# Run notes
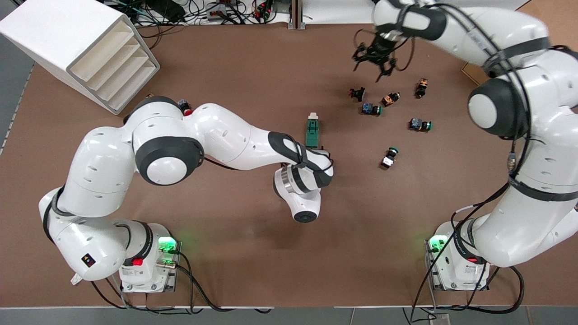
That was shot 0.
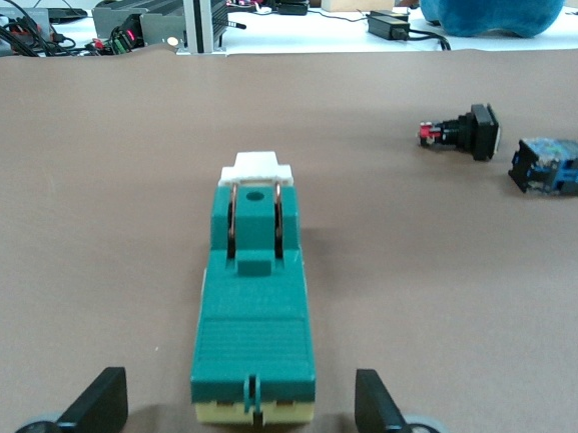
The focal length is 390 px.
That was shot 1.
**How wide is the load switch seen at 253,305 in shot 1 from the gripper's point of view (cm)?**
4.3 centimeters

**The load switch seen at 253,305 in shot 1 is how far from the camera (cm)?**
15.6 centimeters

